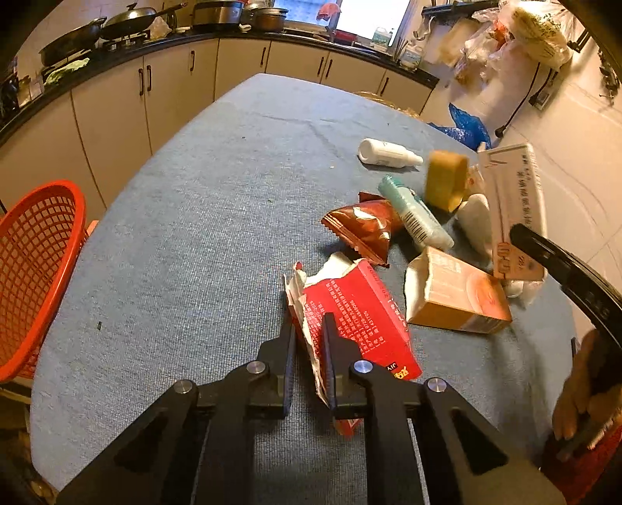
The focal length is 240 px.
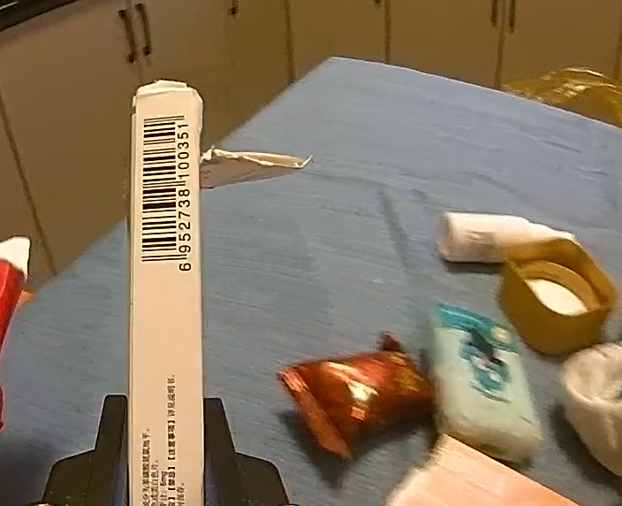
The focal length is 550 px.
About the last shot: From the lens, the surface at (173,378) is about 9.3 cm away.
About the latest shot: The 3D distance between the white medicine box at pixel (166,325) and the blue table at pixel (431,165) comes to 37.6 cm.
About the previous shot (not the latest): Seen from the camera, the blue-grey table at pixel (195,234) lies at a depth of 14.7 cm.
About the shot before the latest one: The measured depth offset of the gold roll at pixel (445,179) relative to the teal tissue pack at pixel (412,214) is 3.8 cm.
